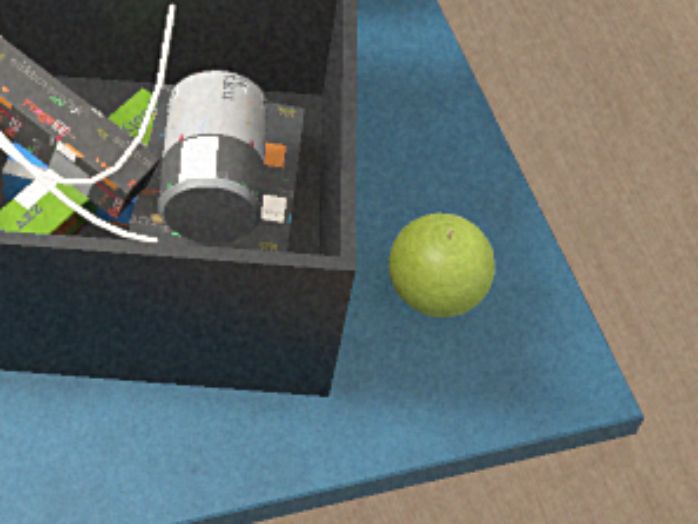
Quick one: depth of the box at (45, 116) (cm)? Digits only.
Answer:
113.8
which of the spot at (306, 153) and the spot at (123, 334) does the camera see from farther away
Answer:
spot at (306, 153)
Which lies at the greater depth: the spot at (38, 283) or the spot at (123, 10)?
Answer:
spot at (123, 10)
I'd like to know the distance between the spot at (306, 153) and the box at (45, 116). Give it in cm. Digits only.
Answer:
25.6
How far off is the spot at (217, 109) from whoever took this picture (cm)? Digits only.
Answer:
113.0
Could you estimate how far the spot at (388, 391) is from the camera (cm)? Digits only.
Answer:
120.1
How distant is the spot at (123, 10) from the spot at (123, 334) (cm)? Digits only.
Answer:
29.2
